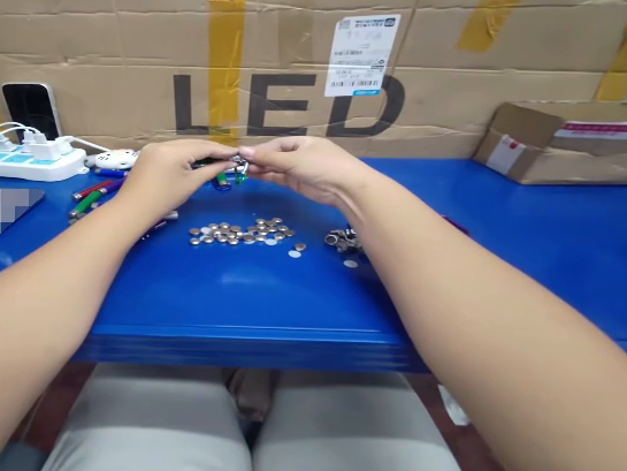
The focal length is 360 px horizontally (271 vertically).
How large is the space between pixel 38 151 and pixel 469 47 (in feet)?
1.946

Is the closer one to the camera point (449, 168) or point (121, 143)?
point (121, 143)

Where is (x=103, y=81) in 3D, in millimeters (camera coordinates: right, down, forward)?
(-283, -282, 415)

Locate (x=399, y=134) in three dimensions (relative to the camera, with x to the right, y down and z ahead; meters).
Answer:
(0.128, -0.204, 0.592)

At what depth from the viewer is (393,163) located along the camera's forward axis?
669 millimetres

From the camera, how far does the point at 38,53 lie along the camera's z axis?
1.164ft

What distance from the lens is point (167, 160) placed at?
0.277 metres

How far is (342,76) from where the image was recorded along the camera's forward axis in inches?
19.56

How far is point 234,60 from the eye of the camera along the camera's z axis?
1.448 feet

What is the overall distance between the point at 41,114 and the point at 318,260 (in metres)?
0.505

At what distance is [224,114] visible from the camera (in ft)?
1.636

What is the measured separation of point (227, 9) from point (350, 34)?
0.535 ft

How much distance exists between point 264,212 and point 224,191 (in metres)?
0.083

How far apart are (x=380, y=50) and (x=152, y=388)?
0.629 meters

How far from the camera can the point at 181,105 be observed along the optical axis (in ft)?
1.557

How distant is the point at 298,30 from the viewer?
42.7 cm

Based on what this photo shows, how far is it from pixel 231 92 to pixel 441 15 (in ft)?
0.908

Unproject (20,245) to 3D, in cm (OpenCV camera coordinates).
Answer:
(-27.0, 2.1, 29.0)

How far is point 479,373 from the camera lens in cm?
26.2
